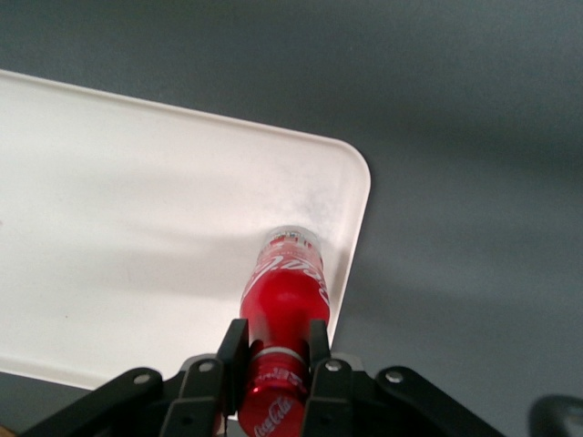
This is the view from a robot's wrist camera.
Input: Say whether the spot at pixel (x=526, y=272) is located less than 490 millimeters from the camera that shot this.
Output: yes
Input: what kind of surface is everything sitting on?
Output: plain dark grey surface
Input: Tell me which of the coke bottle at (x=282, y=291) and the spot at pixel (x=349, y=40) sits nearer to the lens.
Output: coke bottle at (x=282, y=291)
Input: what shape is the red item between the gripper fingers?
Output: It's roughly cylindrical, narrowing toward the far end.
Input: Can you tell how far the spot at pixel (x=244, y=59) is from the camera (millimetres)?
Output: 277
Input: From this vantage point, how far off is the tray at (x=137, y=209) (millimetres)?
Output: 301
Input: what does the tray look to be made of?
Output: white plastic, by the look
